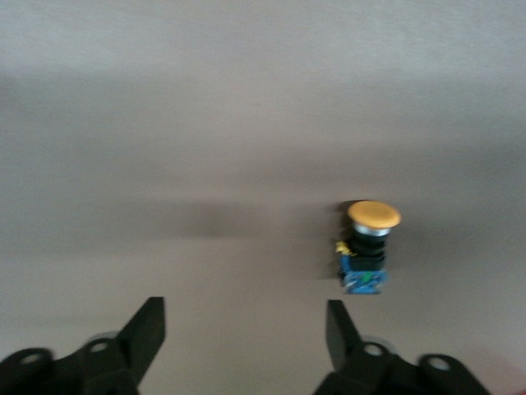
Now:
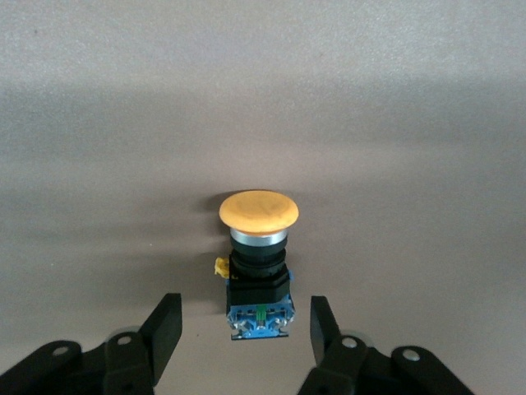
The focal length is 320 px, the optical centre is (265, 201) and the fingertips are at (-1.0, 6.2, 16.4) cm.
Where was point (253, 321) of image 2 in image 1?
[360, 282]
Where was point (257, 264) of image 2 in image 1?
[368, 247]
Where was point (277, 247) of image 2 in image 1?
[382, 237]
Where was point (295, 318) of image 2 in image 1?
[387, 282]
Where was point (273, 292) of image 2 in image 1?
[375, 265]
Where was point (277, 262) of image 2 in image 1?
[380, 247]
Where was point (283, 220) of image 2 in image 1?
[389, 222]
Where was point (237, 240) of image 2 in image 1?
[358, 231]
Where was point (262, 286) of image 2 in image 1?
[369, 260]
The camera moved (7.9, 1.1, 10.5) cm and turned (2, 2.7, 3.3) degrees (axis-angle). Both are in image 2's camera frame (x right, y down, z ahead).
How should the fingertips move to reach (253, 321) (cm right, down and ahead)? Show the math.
Same point in image 1: (360, 282)
Lens distortion: small
Without the rotation = (360, 282) rotated by (-2, -2.7, -3.3) degrees = (349, 288)
Disparity in x = 349 − 253 = 96 px
Pixels from centre = 349 − 265 = 84 px
Depth = (focal length × move right − pixels from centre × move ahead) ÷ disparity = (320 × 7.9 − 84 × 10.5) ÷ 96 = (2528 − 882) ÷ 96 = 1646 ÷ 96 = 17.1 cm
Right of the camera = (x − centre x) × depth ÷ focal length = (253 − 265) × 17.1 ÷ 320 = -0.6 cm
Down from the camera = (y − centre y) × depth ÷ focal length = (321 − 201) × 17.1 ÷ 320 = 6.4 cm
Offset = (right, down, depth) − fingertips = (-0.6, 6.4, 17.1) − (-1.0, 6.2, 16.4) = (0.4, 0.2, 0.7) cm
Is that point where the fingertips would close? maybe
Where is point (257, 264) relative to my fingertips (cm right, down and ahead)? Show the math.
Same point in image 1: (368, 247)
Lens distortion: small
Without the rotation = (368, 247) rotated by (-2, -2.7, -3.3) degrees = (355, 252)
Disparity in x = 355 − 257 = 98 px
Pixels from centre = 355 − 265 = 90 px
Depth = (focal length × move right − pixels from centre × move ahead) ÷ disparity = (320 × 7.9 − 90 × 10.5) ÷ 98 = (2528 − 945) ÷ 98 = 1583 ÷ 98 = 16.2 cm
Right of the camera = (x − centre x) × depth ÷ focal length = (257 − 265) × 16.2 ÷ 320 = -0.4 cm
Down from the camera = (y − centre y) × depth ÷ focal length = (264 − 201) × 16.2 ÷ 320 = 3.2 cm
Offset = (right, down, depth) − fingertips = (-0.4, 3.2, 16.2) − (-1.0, 6.2, 16.4) = (0.6, -3.0, -0.2) cm
Is that point where the fingertips would close? no
